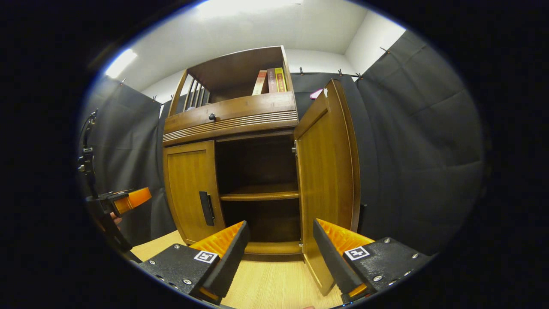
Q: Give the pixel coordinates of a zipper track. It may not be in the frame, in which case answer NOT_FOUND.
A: NOT_FOUND
Q: Give me the range from the camera to the point at [193, 229]. Give it in centimeters. Number only.
A: 44.1
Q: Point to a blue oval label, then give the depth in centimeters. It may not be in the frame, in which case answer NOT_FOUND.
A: NOT_FOUND
Q: the depth at the point at [289, 250]? Give it in centimeters. Number only.
A: 46.2
